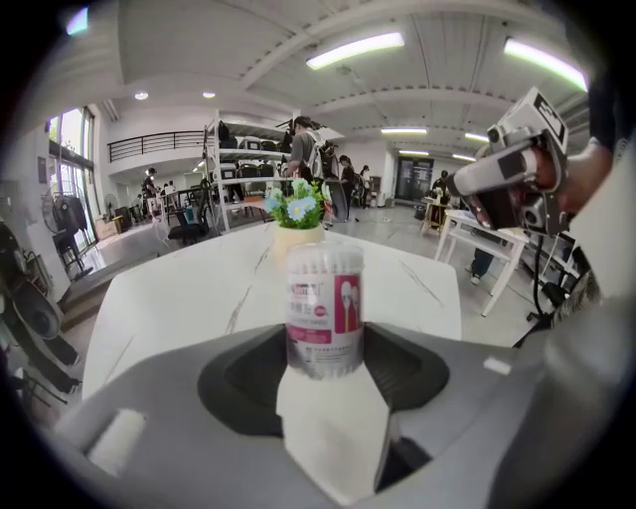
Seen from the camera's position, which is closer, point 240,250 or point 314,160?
point 240,250

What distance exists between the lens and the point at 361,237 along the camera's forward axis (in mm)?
2693

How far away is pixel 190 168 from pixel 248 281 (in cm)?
1016.0

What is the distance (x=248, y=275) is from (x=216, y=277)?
74 mm

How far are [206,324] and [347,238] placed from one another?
434mm

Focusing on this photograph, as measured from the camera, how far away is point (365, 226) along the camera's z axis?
333.0 centimetres

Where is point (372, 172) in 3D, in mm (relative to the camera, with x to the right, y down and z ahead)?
(2000, -3062, 5139)

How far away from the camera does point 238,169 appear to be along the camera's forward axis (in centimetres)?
195.4

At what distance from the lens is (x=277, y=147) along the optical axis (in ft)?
7.73

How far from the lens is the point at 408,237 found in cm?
278.8

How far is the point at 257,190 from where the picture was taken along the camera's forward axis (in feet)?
9.36

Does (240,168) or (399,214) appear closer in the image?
(240,168)

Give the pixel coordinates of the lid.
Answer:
(325, 255)

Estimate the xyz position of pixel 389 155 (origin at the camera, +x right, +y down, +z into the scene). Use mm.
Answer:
(2708, -3796, 4931)

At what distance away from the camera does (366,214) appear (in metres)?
4.50

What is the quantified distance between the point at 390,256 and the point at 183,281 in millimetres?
498

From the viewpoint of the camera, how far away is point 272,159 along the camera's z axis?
8.329ft

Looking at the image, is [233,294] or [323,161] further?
[323,161]
